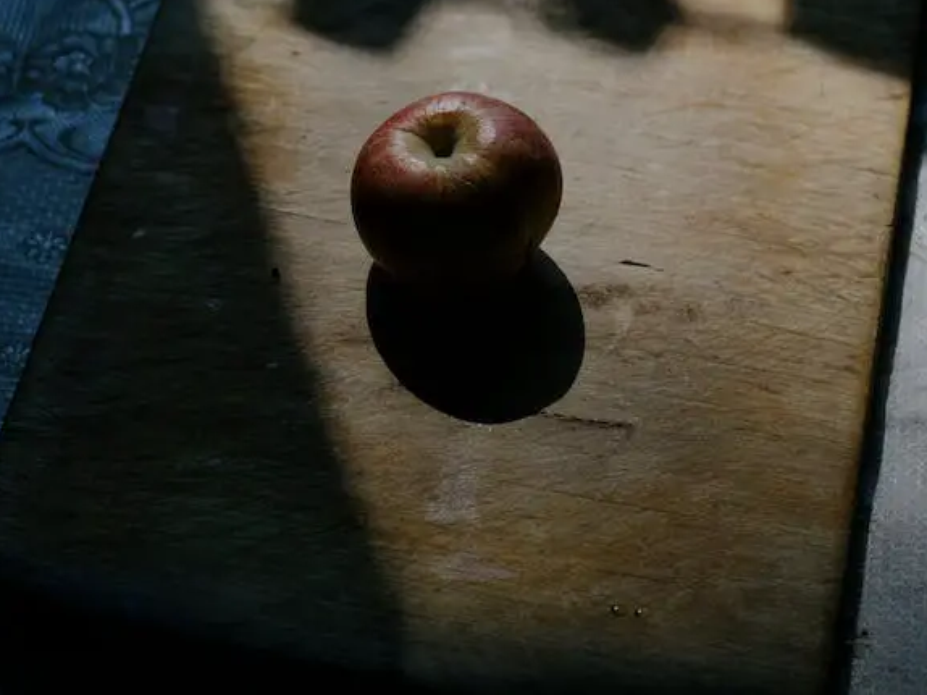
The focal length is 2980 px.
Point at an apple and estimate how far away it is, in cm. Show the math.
Pixel: (456, 191)
Endpoints: (354, 220), (557, 162)
Apparent span = √((557 - 354)² + (220 - 162)²) = 211 px
Real span ≈ 7.3 cm
Distance = focal length · real span / apparent span = 2980 · 7.3 / 211 = 103.1 cm
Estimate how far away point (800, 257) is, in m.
1.061
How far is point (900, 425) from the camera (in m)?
1.041
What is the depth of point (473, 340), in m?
1.042
